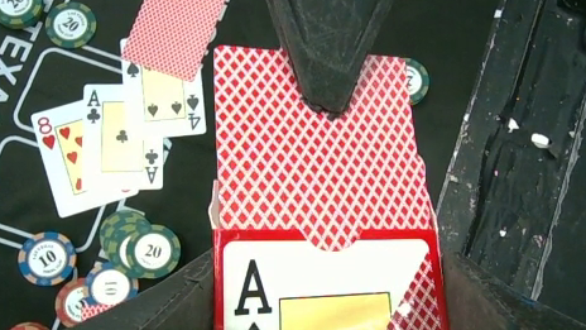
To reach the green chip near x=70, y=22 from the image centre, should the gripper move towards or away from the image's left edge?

Towards.

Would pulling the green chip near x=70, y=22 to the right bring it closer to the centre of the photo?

Yes.

